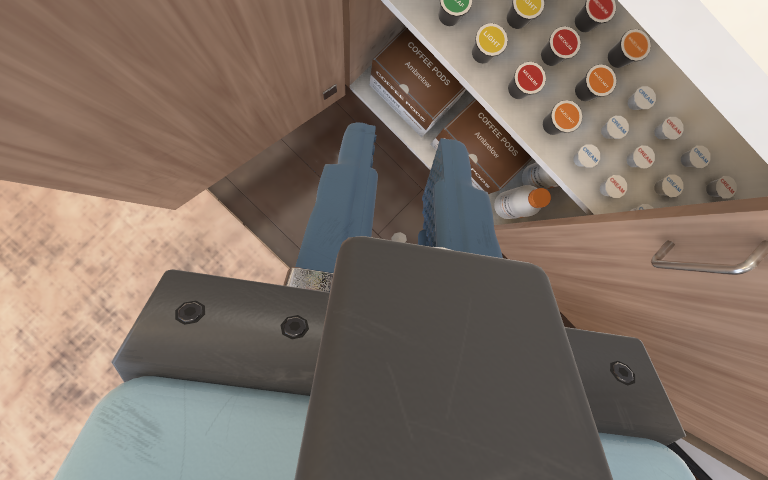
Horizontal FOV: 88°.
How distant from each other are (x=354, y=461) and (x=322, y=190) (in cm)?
8.5

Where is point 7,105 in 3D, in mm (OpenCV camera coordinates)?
(-367, -131, 386)

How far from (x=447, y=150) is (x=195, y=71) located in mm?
507

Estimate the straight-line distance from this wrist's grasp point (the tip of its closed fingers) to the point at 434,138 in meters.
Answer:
0.867

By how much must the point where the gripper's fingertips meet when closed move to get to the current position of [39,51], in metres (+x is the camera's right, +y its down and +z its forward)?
(-0.316, -0.139, 0.201)

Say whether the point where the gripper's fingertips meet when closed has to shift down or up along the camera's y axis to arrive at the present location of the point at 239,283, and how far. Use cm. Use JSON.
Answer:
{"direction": "down", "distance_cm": 3.8}

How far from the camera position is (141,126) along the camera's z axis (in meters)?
0.557

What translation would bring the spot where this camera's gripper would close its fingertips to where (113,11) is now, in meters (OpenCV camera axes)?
(-0.258, -0.182, 0.213)

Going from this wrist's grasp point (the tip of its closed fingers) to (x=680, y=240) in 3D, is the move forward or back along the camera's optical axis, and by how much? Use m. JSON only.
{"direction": "forward", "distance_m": 0.272}

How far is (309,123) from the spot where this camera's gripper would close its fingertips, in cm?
101.1

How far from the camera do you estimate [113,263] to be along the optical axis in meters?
1.047

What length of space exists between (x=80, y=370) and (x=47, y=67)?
3.153ft

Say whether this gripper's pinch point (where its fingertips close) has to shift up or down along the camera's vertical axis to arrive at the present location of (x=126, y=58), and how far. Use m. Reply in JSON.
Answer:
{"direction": "up", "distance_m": 0.166}

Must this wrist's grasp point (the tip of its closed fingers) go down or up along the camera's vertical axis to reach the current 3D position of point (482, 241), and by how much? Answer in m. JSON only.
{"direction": "down", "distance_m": 0.031}

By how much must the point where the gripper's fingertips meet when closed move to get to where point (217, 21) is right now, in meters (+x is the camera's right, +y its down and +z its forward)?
(-0.202, -0.227, 0.311)

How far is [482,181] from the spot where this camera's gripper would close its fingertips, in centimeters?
78.0

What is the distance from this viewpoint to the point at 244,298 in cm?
7.1

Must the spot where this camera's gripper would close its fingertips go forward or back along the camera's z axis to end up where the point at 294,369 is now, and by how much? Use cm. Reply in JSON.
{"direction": "back", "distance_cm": 9.2}

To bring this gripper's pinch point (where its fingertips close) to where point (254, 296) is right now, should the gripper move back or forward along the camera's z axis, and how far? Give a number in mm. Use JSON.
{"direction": "back", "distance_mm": 83}

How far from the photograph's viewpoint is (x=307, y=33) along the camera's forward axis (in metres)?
0.615
